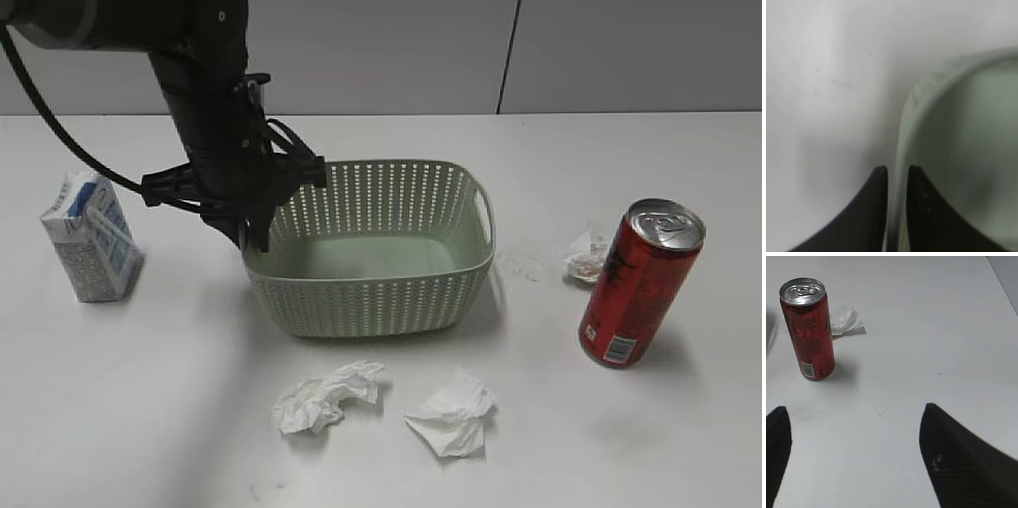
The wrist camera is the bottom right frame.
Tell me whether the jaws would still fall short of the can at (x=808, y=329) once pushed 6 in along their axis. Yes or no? Yes.
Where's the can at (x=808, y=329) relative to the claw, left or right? left
